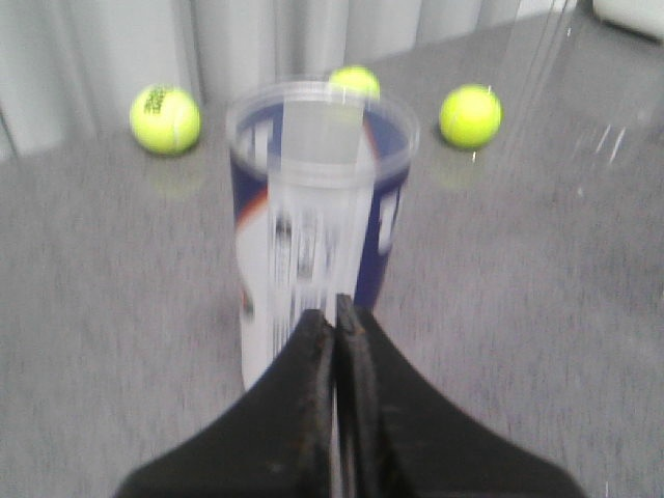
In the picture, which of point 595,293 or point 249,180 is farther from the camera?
point 595,293

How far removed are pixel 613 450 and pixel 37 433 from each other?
1.119 feet

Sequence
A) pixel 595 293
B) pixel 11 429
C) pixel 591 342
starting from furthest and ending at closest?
pixel 595 293 > pixel 591 342 > pixel 11 429

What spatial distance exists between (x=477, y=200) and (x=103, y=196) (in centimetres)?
34.3

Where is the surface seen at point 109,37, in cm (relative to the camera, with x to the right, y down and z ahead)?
(-22.9, -19.2, 52.5)

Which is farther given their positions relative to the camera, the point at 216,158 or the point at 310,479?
the point at 216,158

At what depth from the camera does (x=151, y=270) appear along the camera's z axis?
0.394 meters

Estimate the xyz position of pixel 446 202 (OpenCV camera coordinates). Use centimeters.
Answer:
(10.7, -2.2, 47.9)

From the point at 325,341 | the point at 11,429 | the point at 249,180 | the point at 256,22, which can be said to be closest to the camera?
the point at 325,341

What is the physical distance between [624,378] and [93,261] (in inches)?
15.47

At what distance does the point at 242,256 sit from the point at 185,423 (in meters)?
0.138

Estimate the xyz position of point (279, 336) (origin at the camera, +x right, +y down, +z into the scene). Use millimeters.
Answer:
(-26, 54, 246)

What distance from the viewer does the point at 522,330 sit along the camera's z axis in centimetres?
37.2

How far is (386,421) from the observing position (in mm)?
74

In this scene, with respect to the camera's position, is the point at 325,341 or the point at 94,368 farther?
the point at 94,368

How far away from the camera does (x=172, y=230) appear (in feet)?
1.404

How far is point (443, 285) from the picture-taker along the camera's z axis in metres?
0.399

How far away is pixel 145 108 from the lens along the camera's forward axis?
1.588 feet

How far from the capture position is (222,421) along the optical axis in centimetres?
7.6

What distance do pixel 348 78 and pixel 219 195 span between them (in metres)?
0.206

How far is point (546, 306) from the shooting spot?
392mm

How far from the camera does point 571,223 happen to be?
472mm

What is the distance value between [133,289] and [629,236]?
1.400 feet
